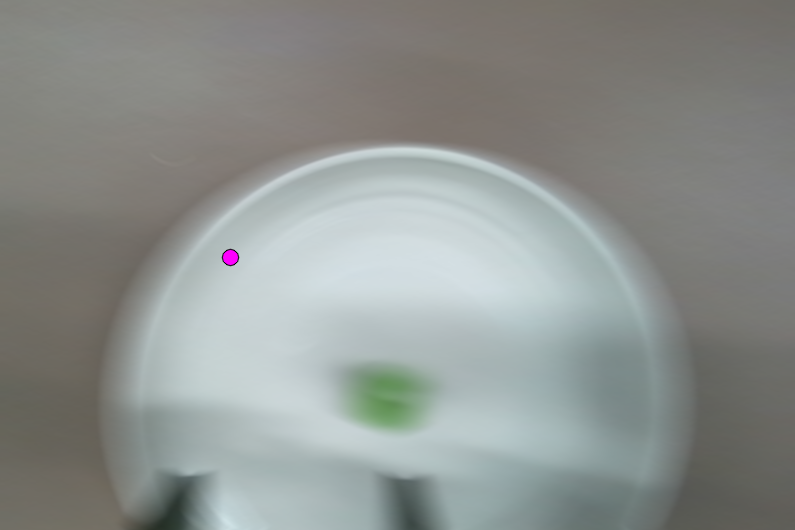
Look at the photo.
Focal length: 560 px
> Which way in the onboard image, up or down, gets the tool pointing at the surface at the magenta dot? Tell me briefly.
Up.
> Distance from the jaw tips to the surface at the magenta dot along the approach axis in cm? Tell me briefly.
4.6 centimetres or so.
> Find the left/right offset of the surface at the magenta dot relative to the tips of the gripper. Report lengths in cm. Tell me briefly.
Close to 2.6 centimetres to the left.
